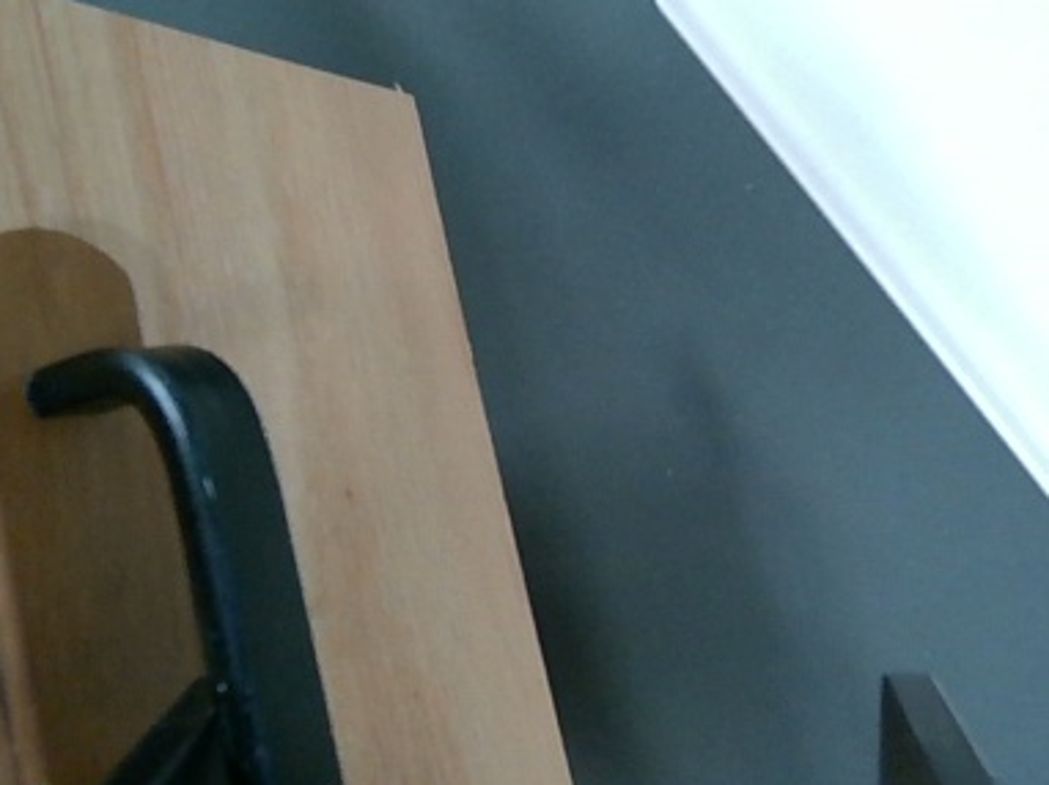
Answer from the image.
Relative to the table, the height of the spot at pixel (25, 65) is 10.0 inches.
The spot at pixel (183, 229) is 9.2 inches above the table.
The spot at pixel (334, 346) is 8.0 inches above the table.
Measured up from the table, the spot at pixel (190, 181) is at 9.0 inches.
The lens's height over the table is 14.4 inches.
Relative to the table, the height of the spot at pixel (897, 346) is 0.0 inches.
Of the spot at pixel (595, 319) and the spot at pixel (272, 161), the spot at pixel (595, 319) is lower.
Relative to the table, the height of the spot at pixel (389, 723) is 8.6 inches.
